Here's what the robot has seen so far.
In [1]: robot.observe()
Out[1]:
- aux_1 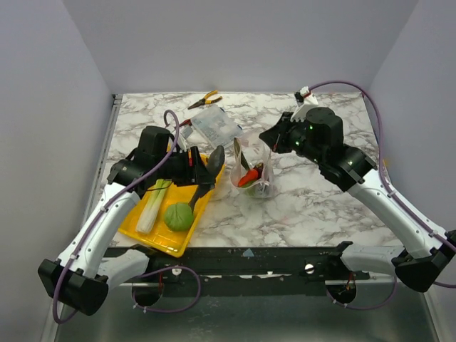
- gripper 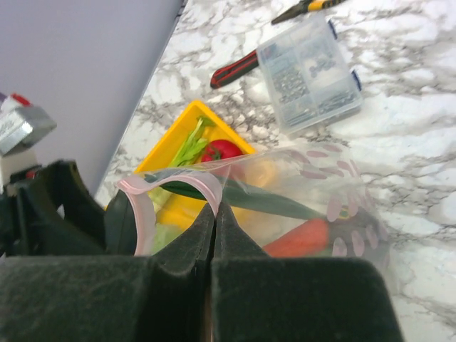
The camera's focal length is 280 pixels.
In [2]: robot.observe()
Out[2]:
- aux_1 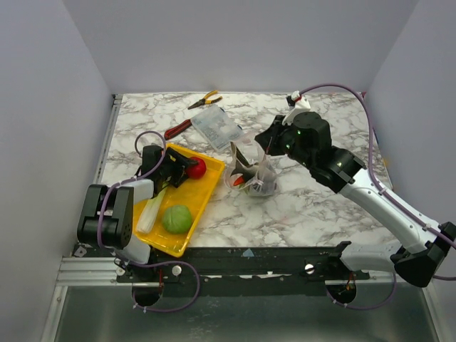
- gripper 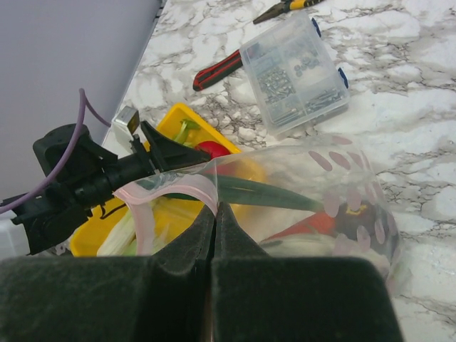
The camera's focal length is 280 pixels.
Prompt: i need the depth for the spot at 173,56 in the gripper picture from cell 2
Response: 67.9 centimeters

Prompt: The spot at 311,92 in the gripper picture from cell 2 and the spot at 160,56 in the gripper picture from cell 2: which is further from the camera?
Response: the spot at 160,56 in the gripper picture from cell 2

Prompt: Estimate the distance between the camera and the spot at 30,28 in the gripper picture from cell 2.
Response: 56.7 centimeters

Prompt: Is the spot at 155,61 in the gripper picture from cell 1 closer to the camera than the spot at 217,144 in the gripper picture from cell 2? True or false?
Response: false

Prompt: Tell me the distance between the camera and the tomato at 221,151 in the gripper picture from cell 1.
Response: 48.7 centimeters

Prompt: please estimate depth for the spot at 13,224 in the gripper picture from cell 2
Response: 32.6 centimeters

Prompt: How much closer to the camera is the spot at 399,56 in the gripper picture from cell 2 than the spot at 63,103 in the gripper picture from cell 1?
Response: 21.6 centimeters

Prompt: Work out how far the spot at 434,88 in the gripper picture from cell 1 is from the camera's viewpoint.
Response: 41.1 centimeters

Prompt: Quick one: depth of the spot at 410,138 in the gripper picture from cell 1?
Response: 40.8 centimeters

